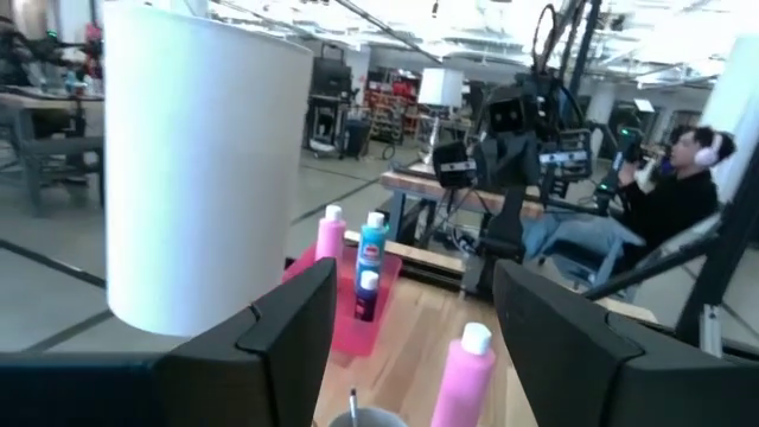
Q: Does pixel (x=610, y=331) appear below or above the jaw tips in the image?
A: below
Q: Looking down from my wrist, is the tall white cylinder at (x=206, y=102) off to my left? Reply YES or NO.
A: YES
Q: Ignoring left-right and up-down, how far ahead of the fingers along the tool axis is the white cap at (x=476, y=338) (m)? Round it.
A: 0.23 metres
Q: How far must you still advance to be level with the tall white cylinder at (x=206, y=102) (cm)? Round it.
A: 18 centimetres
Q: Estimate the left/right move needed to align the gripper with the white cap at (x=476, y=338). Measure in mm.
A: right 87 millimetres
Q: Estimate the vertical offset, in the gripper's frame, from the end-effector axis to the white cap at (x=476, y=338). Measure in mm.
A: down 199 millimetres
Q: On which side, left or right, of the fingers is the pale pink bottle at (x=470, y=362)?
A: right
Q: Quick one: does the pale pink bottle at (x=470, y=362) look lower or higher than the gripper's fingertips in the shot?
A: lower
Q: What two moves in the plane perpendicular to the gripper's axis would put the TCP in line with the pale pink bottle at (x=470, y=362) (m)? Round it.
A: right 0.08 metres and down 0.22 metres
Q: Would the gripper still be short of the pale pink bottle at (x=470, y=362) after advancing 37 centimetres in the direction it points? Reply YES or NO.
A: NO
